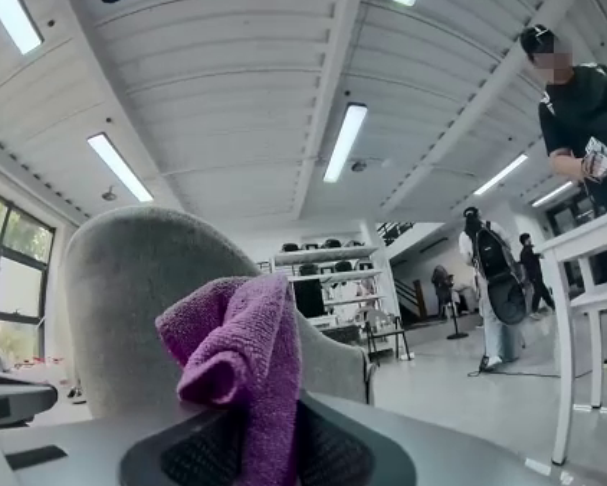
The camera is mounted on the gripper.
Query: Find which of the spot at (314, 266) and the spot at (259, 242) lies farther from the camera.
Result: The spot at (259, 242).
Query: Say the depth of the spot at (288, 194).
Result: 387 cm.
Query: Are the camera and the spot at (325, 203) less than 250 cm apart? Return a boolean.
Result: False
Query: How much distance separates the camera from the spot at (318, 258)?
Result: 380 cm.
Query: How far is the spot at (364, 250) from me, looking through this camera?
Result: 388 cm.
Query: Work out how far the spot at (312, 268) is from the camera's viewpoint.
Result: 357 cm.
